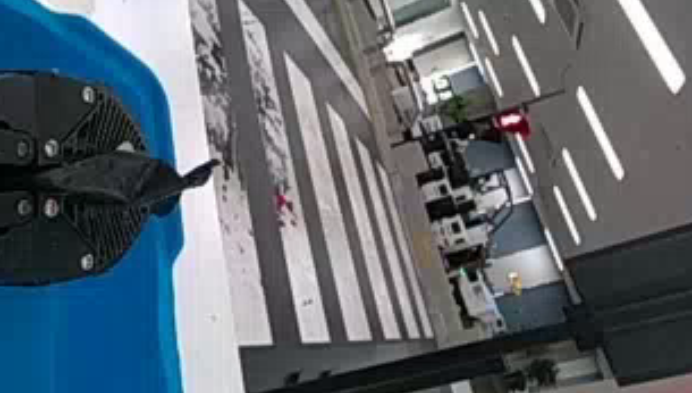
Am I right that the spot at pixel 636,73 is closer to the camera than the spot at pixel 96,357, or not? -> no
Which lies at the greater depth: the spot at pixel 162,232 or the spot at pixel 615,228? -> the spot at pixel 615,228
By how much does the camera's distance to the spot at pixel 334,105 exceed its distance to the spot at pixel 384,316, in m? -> 0.89 meters
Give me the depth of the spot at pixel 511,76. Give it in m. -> 8.08 meters
